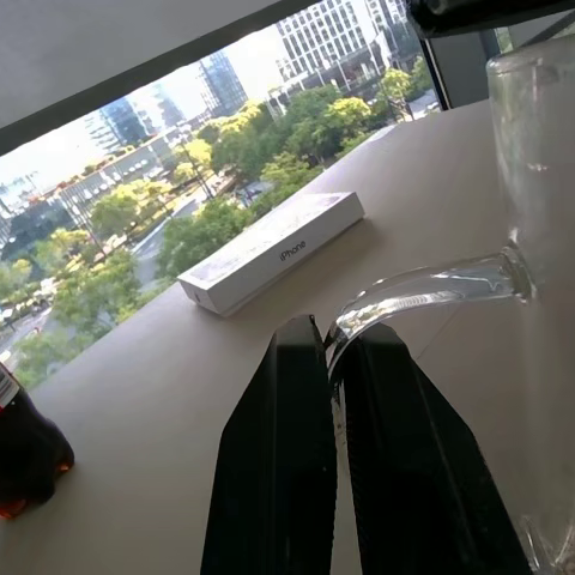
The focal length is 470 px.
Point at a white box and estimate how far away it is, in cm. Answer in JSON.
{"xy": [224, 280], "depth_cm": 41.9}
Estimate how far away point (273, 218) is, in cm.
49.8
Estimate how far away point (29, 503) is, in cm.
29.4
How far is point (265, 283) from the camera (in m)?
0.431
